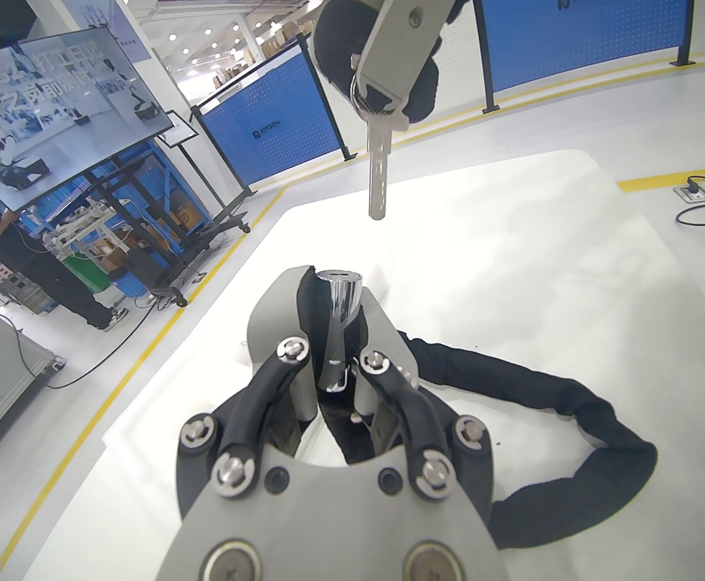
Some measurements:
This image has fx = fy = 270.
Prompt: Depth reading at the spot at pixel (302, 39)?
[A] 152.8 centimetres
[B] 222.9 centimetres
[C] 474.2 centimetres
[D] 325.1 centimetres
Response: B

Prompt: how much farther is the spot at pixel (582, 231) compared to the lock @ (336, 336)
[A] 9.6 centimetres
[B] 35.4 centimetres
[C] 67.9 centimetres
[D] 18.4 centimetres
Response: D

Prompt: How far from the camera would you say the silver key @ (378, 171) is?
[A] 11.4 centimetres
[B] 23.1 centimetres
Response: A

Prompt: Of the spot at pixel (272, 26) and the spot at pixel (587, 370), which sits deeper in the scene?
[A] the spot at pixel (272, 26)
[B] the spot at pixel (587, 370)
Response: A

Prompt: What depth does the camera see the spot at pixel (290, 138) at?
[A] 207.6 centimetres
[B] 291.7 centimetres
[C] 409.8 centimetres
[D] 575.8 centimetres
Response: B

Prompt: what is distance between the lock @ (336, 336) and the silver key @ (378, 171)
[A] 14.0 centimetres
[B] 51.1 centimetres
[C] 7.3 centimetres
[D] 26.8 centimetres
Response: C

